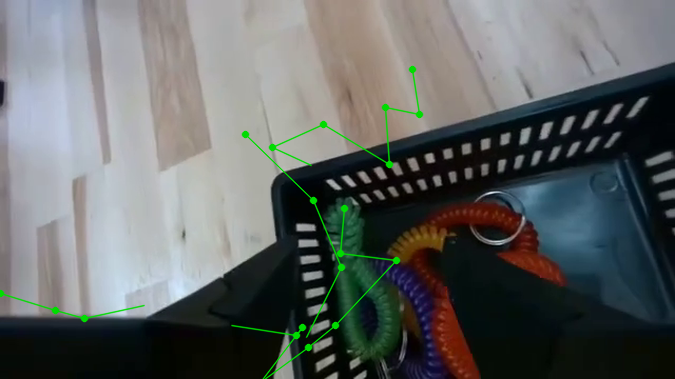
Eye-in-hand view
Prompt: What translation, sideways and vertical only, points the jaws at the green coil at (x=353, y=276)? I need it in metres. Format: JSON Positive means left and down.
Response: {"left_m": 0.004, "down_m": 0.029}

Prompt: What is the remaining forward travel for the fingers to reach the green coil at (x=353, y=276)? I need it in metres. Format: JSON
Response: {"estimate_m": 0.027}

